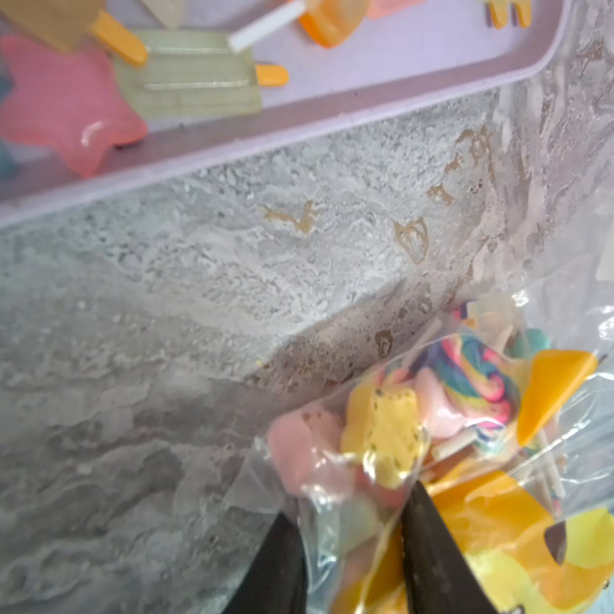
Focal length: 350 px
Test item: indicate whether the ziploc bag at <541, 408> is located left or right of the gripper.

right

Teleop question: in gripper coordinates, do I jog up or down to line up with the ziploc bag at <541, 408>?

up

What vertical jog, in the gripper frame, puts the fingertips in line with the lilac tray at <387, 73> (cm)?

up: 9.8 centimetres

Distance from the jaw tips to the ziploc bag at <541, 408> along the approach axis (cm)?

approx. 0.9 centimetres

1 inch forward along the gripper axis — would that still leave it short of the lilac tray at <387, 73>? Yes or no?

yes

